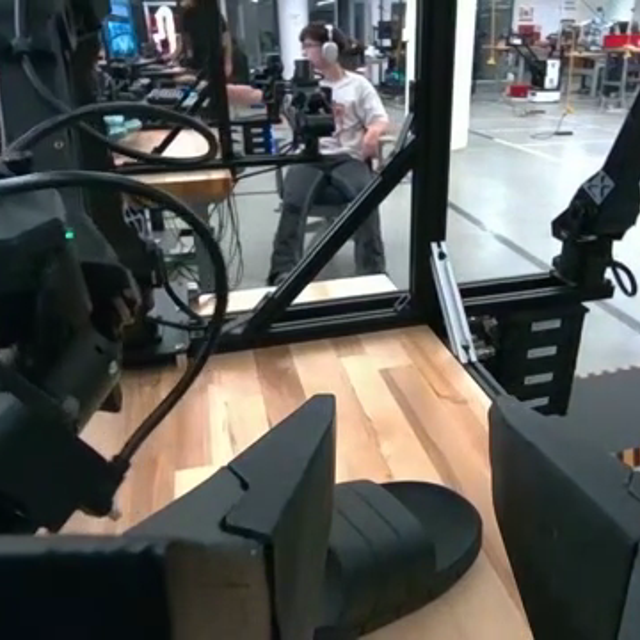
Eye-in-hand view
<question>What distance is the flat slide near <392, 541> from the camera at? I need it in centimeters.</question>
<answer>The flat slide near <392, 541> sits about 36.6 centimeters away.</answer>
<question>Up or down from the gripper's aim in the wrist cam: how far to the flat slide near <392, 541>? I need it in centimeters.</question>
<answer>Moving 19.8 centimeters down aligns it.</answer>
